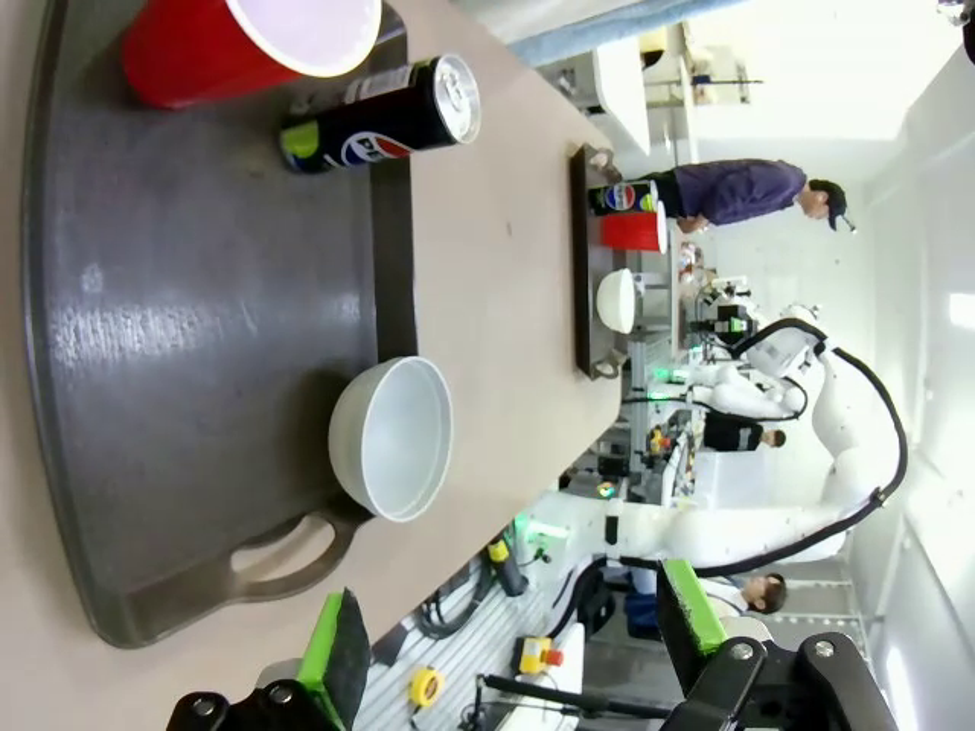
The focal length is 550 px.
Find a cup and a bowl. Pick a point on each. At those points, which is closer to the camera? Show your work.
Cup: at (244, 46), depth ≈ 16.1 cm
Bowl: at (393, 439), depth ≈ 40.7 cm
Comparison: 16.1 < 40.7
Closer: cup
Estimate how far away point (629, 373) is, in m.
2.439
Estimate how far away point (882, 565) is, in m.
3.594
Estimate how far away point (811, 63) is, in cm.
302.3
